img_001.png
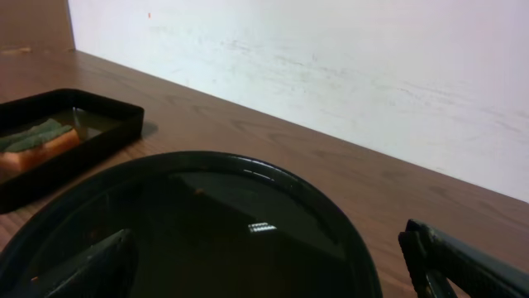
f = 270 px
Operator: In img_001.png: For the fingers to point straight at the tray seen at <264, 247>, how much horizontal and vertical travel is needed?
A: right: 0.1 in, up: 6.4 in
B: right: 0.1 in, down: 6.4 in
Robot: B
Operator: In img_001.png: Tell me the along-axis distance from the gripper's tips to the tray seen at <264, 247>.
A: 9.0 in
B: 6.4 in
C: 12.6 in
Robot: B
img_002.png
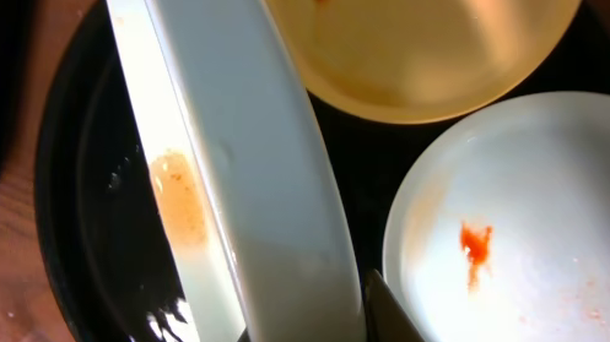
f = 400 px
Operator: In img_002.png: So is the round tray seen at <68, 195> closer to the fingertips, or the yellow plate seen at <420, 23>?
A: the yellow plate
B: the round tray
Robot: A
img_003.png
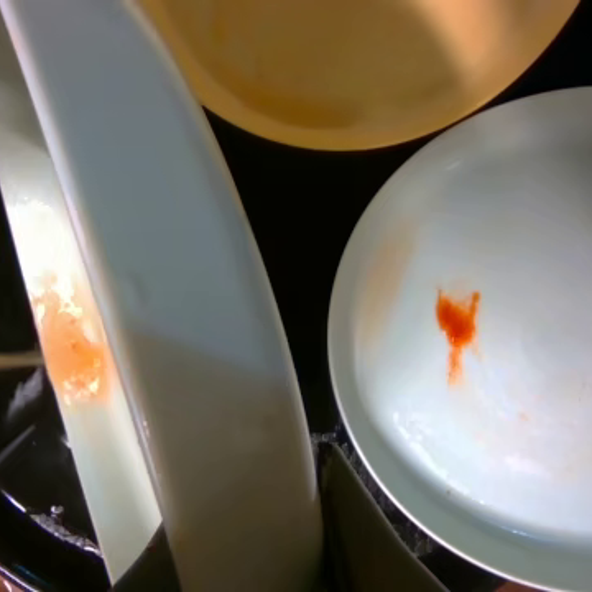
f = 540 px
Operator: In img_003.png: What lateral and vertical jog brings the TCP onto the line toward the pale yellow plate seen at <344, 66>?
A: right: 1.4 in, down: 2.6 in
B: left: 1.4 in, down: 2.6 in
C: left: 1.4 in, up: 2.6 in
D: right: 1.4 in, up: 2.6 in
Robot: D
